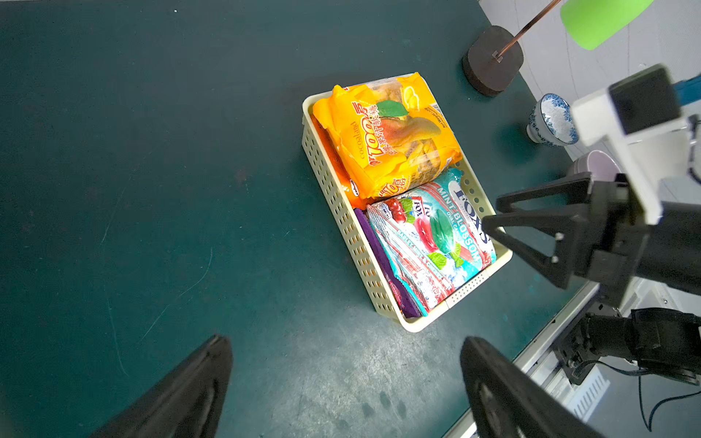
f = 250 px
L/R offset from the jaws to the yellow-orange candy bag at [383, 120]	Right: 4.4 centimetres
the yellow-orange candy bag forward separation from fingertips along the gripper's axis	24.6 centimetres
EE vertical move in image to aim at the yellow-orange candy bag	Up
